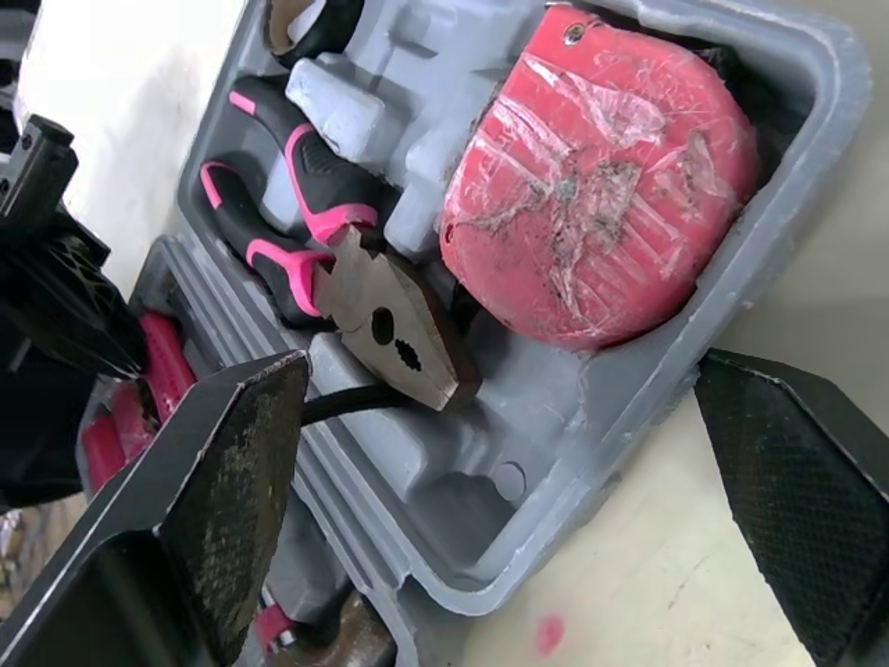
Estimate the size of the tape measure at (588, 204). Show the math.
Real size ≈ 5.3 cm
Edges: (514, 330), (681, 48)
Size in pixels = √((681 − 514)² + (330 − 48)²) = 328 px
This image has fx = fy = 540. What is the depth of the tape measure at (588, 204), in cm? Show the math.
Depth = focal length × real size ÷ size in pixels = 540 × 5.3 ÷ 328 = 8.7 cm
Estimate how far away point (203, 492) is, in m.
0.061
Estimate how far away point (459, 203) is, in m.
0.106
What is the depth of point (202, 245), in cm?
18.8
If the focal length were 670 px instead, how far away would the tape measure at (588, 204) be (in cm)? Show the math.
Depth = focal length × real size ÷ size in pixels = 670 × 5.3 ÷ 328 = 10.8 cm
